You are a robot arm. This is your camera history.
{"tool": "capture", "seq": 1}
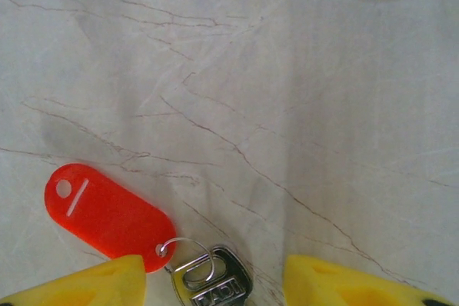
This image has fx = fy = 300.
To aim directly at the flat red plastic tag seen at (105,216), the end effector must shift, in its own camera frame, up.
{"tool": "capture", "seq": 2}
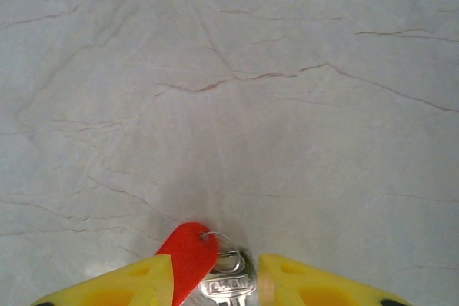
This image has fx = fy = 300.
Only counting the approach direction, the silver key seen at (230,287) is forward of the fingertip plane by 0.8 inches.
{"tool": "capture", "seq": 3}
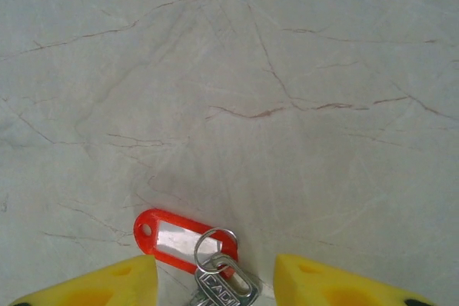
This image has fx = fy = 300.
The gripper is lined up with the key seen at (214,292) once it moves 0.0 inches right and 1.2 inches down.
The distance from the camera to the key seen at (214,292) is 4.8 inches.
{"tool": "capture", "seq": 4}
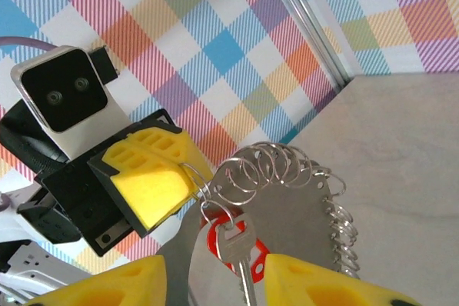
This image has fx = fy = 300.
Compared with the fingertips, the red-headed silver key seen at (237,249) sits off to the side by 0.5 inches right.
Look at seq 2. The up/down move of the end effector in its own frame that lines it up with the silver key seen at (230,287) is 1.2 inches down.
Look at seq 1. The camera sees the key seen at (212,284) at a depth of 3.8 inches.
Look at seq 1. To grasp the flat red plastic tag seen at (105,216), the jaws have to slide left.
